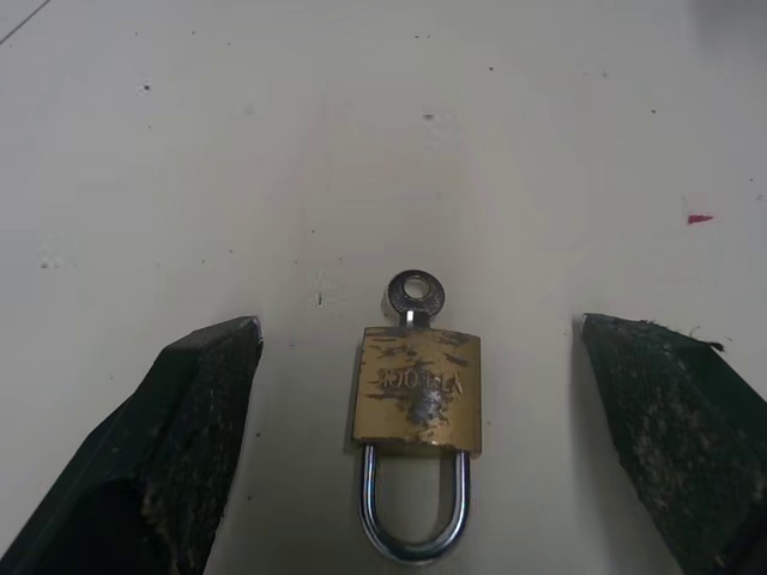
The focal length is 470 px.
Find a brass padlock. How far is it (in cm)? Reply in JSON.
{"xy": [420, 394], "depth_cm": 8.5}
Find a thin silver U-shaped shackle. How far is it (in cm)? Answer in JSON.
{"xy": [411, 554], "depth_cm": 8.0}
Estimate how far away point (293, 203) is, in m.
0.120
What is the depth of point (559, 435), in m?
0.094
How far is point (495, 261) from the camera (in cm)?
11.1
